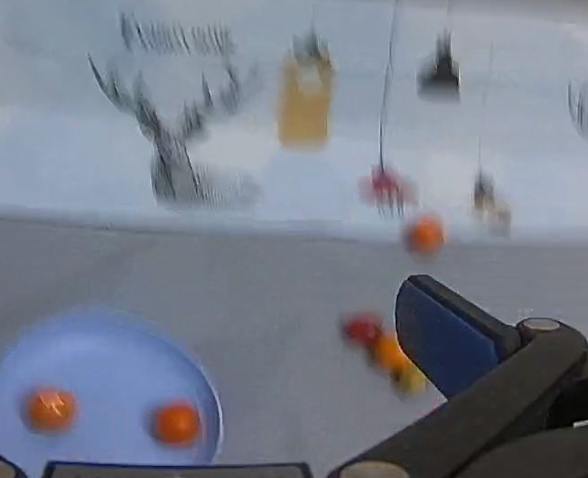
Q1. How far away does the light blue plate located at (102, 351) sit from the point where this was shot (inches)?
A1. Around 22.2 in

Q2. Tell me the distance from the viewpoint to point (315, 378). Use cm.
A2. Around 61.2 cm

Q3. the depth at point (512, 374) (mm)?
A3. Around 89 mm

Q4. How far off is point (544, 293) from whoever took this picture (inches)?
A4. Around 29.1 in

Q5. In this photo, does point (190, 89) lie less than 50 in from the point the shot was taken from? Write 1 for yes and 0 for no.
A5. 1

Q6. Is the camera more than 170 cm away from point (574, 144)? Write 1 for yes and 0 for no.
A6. 0

